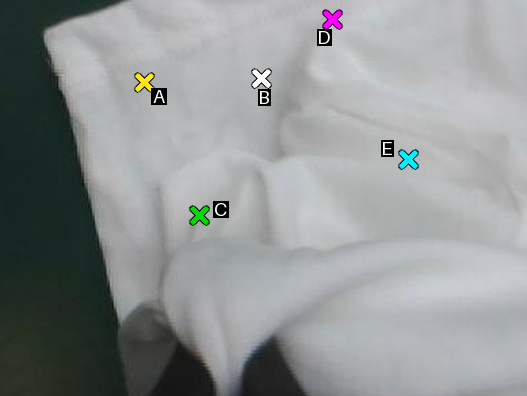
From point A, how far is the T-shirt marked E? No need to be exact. 9 cm.
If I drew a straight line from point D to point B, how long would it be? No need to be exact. 3 cm.
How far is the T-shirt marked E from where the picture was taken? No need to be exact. 23 cm.
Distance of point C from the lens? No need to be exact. 23 cm.
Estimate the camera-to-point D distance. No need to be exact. 24 cm.
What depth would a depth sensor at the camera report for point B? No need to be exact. 24 cm.
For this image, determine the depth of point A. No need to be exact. 23 cm.
